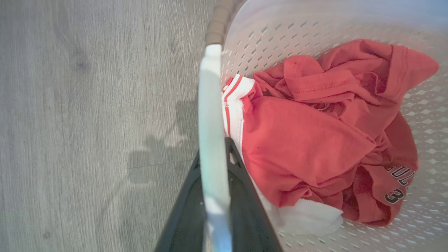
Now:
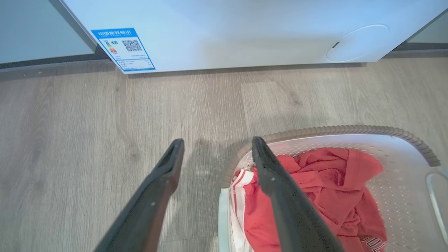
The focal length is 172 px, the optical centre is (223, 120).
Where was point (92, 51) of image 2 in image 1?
out of view
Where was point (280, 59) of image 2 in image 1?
out of view
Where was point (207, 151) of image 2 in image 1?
[180, 59]
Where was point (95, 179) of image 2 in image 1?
[32, 97]
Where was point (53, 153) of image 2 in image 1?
out of view
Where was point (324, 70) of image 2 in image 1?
out of view
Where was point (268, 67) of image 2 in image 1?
out of view
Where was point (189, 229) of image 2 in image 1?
[161, 152]
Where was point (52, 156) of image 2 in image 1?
out of view
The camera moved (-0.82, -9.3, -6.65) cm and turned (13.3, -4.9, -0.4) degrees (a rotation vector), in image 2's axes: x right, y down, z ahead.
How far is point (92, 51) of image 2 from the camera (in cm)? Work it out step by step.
Match in image 1: out of view, so can't triangulate
Depth ≈ 29.7 cm
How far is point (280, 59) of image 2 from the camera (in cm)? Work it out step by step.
Match in image 1: out of view, so can't triangulate
Depth ≈ 35.9 cm
